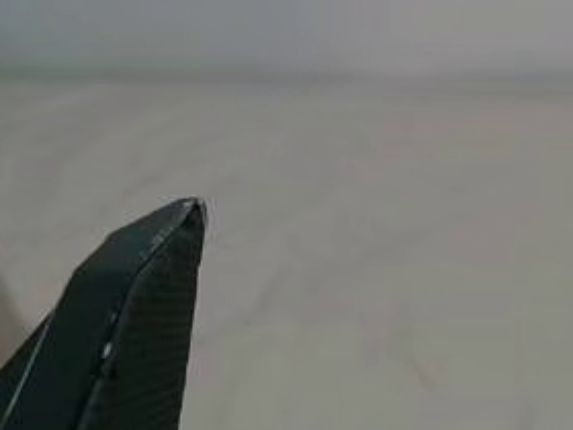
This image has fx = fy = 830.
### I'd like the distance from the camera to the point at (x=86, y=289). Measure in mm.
89 millimeters

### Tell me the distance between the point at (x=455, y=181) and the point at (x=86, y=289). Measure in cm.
73.4 centimeters

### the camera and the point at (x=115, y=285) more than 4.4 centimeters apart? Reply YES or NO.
YES

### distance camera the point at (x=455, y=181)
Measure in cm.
79.8 centimeters

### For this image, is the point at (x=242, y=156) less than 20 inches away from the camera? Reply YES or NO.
NO

